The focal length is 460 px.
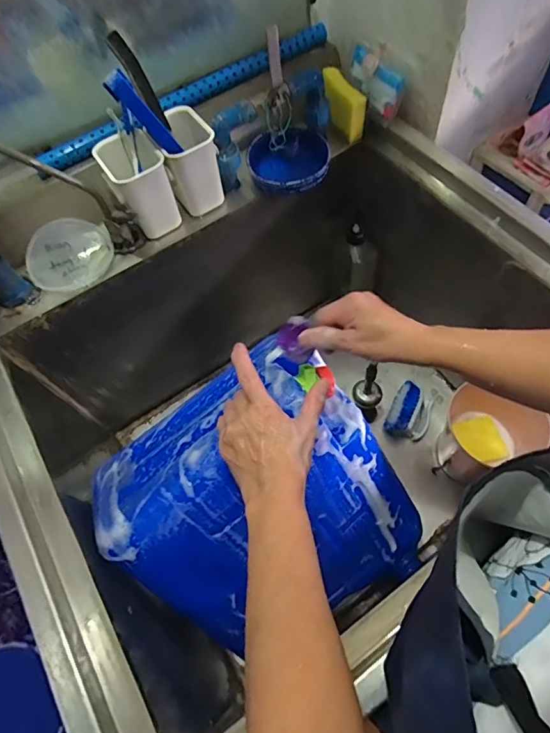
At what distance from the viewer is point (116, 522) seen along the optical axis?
488mm

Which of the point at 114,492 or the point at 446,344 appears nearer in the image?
the point at 446,344

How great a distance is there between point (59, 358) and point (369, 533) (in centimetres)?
51.9

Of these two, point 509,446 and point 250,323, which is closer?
point 509,446

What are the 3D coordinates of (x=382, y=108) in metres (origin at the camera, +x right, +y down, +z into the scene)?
(0.165, -0.394, 0.680)

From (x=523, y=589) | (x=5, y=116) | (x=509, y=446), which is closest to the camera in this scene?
(x=523, y=589)

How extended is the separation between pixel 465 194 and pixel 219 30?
42.0 cm

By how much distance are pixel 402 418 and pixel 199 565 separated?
48.2 cm

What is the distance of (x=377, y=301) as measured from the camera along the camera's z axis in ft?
1.530

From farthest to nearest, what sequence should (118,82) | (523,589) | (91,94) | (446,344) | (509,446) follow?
(509,446) > (91,94) > (118,82) > (446,344) > (523,589)

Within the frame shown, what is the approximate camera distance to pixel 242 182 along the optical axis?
0.706 meters

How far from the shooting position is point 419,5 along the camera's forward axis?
576 millimetres

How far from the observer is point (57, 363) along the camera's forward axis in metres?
0.713

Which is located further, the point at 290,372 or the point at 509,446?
the point at 509,446

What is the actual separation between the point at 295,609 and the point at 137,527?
21.8 cm

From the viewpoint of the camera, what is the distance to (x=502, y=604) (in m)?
0.236

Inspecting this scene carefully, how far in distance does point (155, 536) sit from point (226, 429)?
0.145 metres

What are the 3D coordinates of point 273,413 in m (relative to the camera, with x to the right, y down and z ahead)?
(-0.001, 0.044, 0.438)

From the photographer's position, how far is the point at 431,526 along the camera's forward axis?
0.820 metres

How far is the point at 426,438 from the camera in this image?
88.9cm

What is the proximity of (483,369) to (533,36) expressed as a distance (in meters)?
0.580

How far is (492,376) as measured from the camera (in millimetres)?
405

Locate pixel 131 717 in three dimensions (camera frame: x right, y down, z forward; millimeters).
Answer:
(-123, 302, 408)
